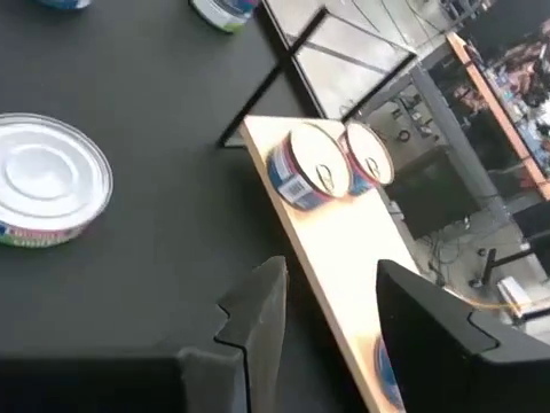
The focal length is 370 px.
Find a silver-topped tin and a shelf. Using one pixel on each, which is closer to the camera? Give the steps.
Silver-topped tin: at (32, 177), depth ≈ 22.9 cm
Shelf: at (327, 246), depth ≈ 38.7 cm
Comparison: 22.9 < 38.7
Answer: silver-topped tin
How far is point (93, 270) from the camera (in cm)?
25.9
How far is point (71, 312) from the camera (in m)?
0.238
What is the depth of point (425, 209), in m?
2.444
